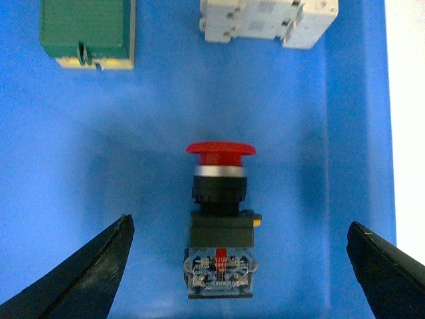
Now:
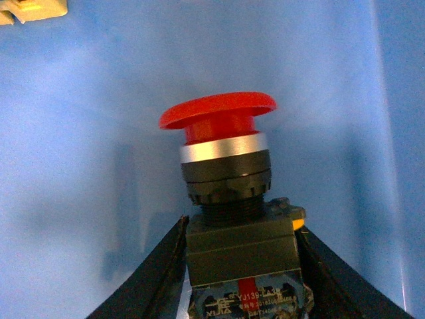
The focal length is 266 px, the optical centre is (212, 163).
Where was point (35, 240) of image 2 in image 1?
[87, 220]
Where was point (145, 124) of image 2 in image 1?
[176, 152]
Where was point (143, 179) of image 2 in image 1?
[170, 188]
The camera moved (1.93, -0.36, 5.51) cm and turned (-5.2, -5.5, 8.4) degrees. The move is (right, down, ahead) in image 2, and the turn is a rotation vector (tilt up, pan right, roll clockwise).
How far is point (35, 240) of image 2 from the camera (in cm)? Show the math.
In image 1: (87, 220)
Lens distortion: small
Corrected for the turn = (87, 220) rotated by (5.2, 5.5, -8.4) degrees = (126, 208)
Parallax in x = 126 − 35 = 91 px
Pixels from centre = 126 − 212 = -86 px
Depth = (focal length × move right − pixels from centre × move ahead) / parallax = (266 × 1.93 − (-86) × 5.51) / 91 = (513.38 − (-473.86)) / 91 = 987.24 / 91 = 10.8 cm
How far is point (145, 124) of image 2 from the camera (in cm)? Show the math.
In image 1: (176, 152)
Lens distortion: small
Corrected for the turn = (176, 152) rotated by (5.2, 5.5, -8.4) degrees = (199, 131)
Parallax in x = 199 − 145 = 54 px
Pixels from centre = 199 − 212 = -13 px
Depth = (focal length × move right − pixels from centre × move ahead) / parallax = (266 × 1.93 − (-13) × 5.51) / 54 = (513.38 − (-71.63)) / 54 = 585.01 / 54 = 10.8 cm
